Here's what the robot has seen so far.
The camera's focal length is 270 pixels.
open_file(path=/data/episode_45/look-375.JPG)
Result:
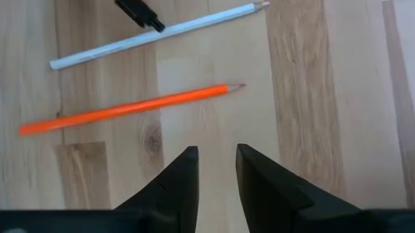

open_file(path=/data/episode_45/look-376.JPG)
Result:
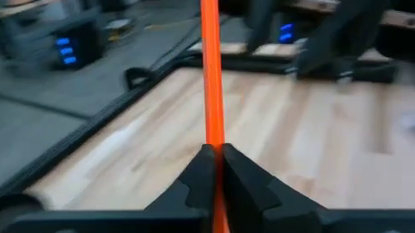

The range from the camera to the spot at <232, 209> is 8 centimeters.
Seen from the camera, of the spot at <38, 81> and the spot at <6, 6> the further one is the spot at <38, 81>.
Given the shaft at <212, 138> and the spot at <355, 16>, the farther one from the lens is the spot at <355, 16>.
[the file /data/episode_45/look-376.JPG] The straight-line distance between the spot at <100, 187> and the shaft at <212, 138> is 36 centimeters.
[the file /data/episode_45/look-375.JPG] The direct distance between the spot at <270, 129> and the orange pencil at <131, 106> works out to 11 centimeters.
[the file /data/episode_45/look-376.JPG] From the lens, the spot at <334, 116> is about 49 centimeters away.
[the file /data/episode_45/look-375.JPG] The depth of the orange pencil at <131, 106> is 20 centimeters.
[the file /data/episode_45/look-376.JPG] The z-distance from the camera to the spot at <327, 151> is 42 centimeters.
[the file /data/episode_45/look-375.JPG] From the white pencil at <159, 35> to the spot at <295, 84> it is 11 centimeters.
